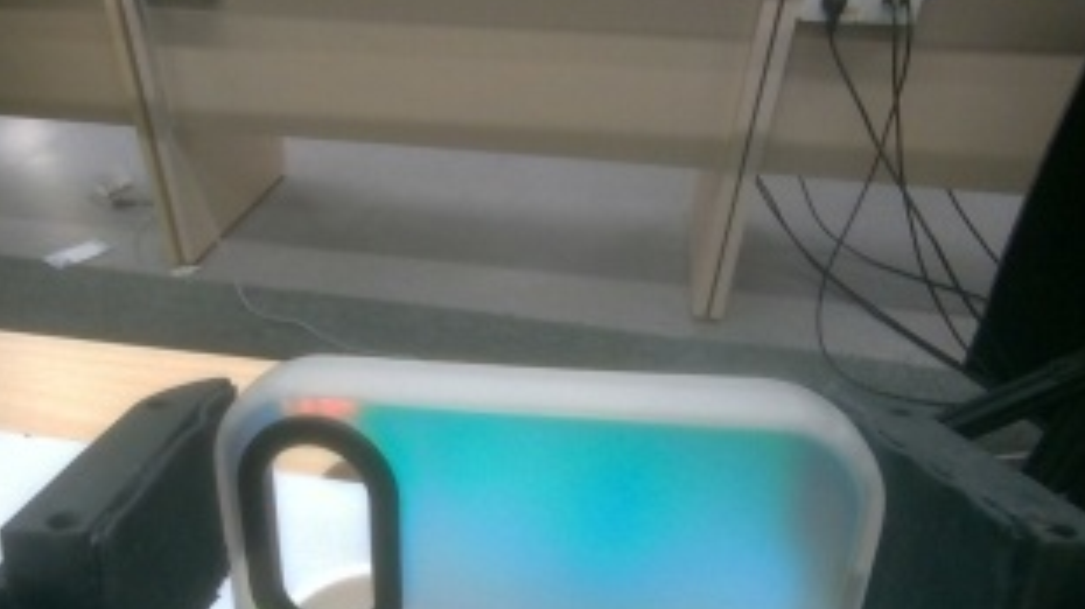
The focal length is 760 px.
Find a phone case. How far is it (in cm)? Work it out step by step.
Position in the image: (628, 519)
Edge pixels: (232, 574), (866, 574)
Size in the image = 866 − 232 = 634 px
Physical size ≈ 6.2 cm
Distance from the camera = focal length × physical size / size in the image = 760 × 6.2 / 634 = 7.4 cm
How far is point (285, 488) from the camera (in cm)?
30.7
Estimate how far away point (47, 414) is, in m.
0.373
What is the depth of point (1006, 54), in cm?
121.5
